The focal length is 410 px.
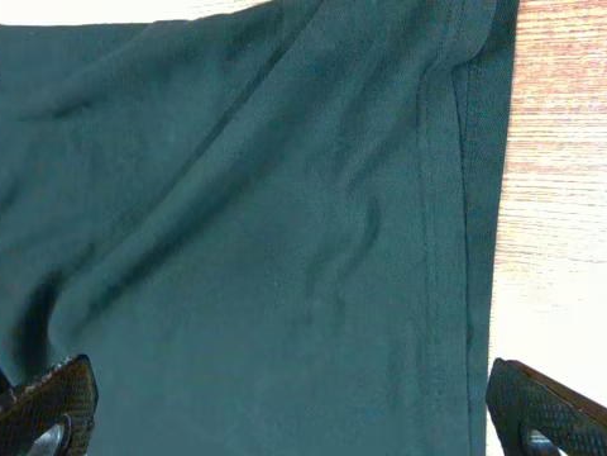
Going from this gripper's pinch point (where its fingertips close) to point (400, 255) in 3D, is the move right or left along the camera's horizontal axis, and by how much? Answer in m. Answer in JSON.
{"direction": "right", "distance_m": 0.052}

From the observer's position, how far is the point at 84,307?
27.9cm

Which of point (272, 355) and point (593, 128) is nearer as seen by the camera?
point (593, 128)

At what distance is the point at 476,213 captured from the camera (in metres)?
0.20

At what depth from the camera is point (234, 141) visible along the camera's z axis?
228 mm

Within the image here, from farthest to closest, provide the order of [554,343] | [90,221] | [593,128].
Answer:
[90,221] > [554,343] > [593,128]

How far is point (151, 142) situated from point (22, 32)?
0.362ft

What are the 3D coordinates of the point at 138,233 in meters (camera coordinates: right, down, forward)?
(-0.104, 0.004, 0.256)

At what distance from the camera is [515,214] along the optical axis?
0.651 feet

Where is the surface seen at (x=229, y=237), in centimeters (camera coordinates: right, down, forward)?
(-4.3, 0.6, 24.0)

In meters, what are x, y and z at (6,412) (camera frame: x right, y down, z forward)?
(-0.048, 0.030, 0.065)

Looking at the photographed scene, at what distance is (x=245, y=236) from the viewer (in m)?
0.24

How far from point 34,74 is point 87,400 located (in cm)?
24.4

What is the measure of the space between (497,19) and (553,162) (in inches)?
2.76

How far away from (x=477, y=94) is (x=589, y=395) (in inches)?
6.31

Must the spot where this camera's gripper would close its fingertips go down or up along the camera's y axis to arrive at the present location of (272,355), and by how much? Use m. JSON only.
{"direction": "down", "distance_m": 0.042}

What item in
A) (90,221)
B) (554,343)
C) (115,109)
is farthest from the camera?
(90,221)

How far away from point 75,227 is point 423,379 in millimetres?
236

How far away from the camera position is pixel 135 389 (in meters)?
0.28

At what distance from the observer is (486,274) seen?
0.21m

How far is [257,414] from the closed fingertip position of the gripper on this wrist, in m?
0.19

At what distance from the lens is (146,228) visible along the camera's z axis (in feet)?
0.83

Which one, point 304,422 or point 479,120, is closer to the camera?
point 479,120

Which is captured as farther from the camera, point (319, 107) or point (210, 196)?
point (210, 196)

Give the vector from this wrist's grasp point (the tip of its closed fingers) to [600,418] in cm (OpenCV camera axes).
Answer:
(4.8, -0.4, -3.0)

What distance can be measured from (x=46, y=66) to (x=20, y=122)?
0.04 meters

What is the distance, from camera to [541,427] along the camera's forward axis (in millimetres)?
77
